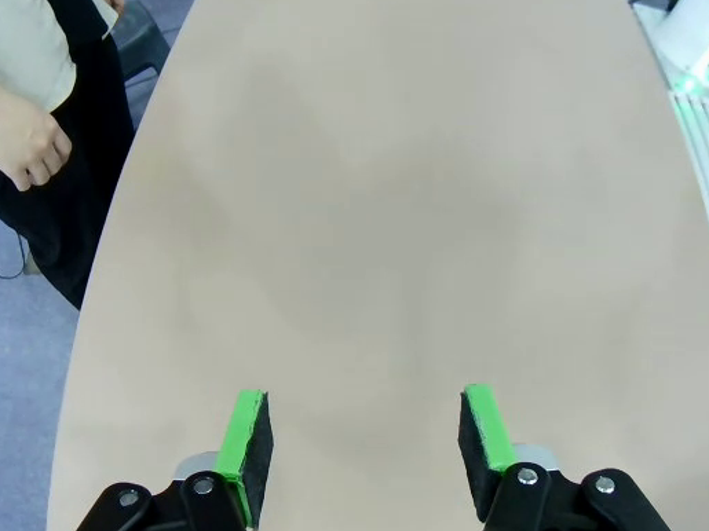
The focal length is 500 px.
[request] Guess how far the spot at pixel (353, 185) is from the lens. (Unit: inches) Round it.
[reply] 17 inches.
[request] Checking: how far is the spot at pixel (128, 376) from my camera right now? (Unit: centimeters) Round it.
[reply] 37 centimeters.
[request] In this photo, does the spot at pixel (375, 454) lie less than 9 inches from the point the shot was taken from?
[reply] No.
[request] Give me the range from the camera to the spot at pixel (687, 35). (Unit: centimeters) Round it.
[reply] 64 centimeters.
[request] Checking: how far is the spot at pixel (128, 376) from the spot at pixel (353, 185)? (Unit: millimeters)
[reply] 253 millimeters.
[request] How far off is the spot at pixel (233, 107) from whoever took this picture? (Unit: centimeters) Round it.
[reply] 49 centimeters.
